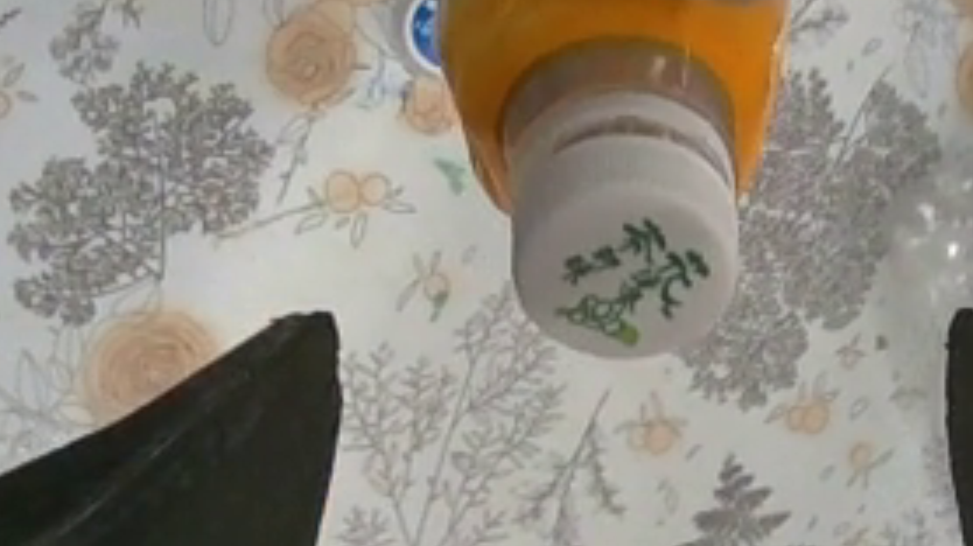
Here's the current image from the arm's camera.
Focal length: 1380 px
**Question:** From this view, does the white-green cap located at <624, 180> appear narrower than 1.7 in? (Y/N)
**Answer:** Y

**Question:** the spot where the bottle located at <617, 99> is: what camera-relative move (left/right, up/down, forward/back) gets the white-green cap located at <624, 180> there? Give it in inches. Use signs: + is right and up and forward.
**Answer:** [0.0, 0.4, 0.3]

